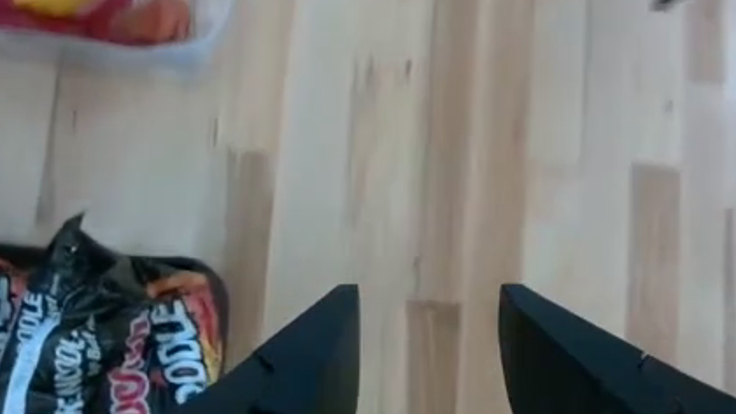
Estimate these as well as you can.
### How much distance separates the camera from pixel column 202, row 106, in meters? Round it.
roughly 0.36m

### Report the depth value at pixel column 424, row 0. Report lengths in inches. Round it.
roughly 16in

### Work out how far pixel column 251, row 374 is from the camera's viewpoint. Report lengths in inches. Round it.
roughly 3in

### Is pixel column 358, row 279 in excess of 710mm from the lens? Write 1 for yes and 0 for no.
0

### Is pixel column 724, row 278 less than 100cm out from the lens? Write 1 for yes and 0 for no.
1

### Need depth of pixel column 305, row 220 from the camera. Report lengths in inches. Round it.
roughly 14in

